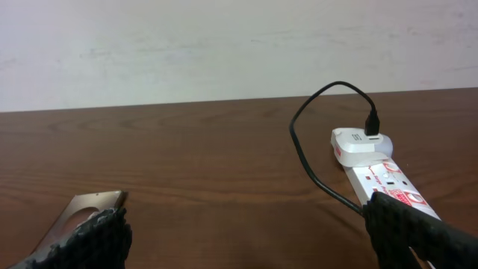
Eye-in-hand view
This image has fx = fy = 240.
* **the white plug located at x=361, y=150 forward offset from the gripper tips along the approach axis:** 8.1 in
* **lateral move to align with the white plug located at x=361, y=150:** right: 6.3 in
